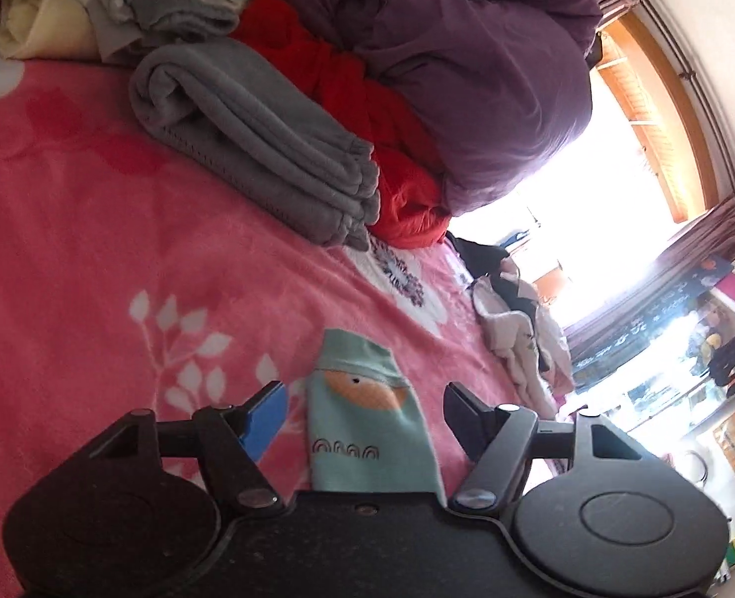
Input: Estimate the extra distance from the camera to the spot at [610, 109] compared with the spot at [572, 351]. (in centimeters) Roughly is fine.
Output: 53 cm
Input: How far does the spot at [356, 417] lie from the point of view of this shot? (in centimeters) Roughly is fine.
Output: 21 cm
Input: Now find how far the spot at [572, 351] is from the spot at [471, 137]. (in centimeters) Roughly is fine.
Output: 215 cm
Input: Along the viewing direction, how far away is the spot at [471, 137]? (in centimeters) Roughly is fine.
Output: 44 cm
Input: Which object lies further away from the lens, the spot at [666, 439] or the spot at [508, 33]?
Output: the spot at [666, 439]
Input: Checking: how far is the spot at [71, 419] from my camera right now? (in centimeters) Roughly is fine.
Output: 10 cm
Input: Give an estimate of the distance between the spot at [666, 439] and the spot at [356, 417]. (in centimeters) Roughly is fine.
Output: 213 cm
